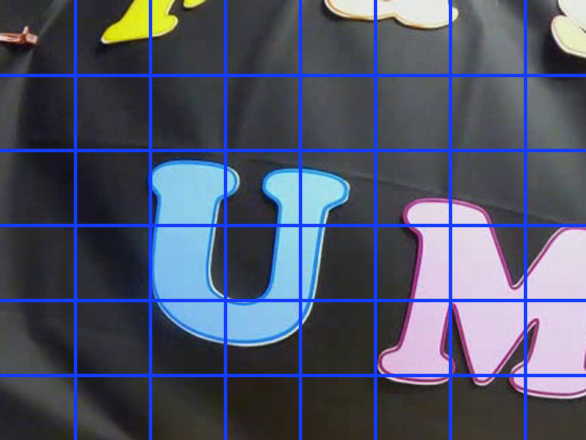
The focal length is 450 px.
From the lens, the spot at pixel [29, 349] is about 68.3 cm away.
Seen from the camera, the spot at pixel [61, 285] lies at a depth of 72.8 cm.
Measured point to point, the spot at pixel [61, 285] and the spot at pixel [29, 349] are 14.6 cm apart.
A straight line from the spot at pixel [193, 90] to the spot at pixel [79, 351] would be 55.3 cm long.
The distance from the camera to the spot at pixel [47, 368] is 68.6 cm.
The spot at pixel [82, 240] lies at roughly 74.2 cm from the camera.
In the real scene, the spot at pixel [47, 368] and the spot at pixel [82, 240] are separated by 26.8 cm, point to point.
